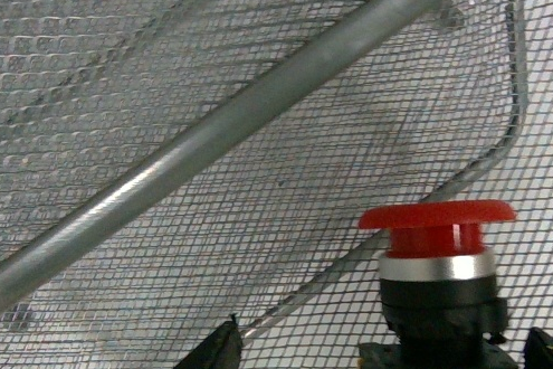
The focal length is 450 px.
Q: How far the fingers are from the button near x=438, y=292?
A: ~1.8 centimeters.
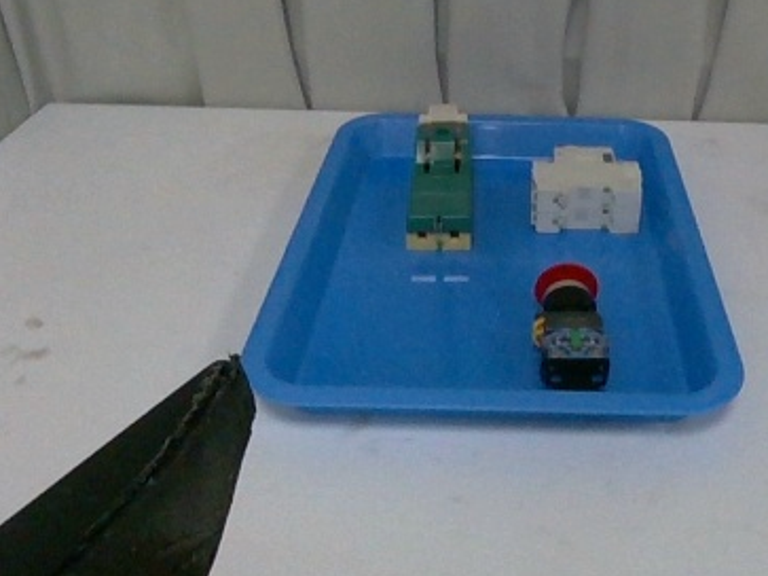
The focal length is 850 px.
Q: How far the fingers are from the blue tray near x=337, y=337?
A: ~42.4 centimeters.
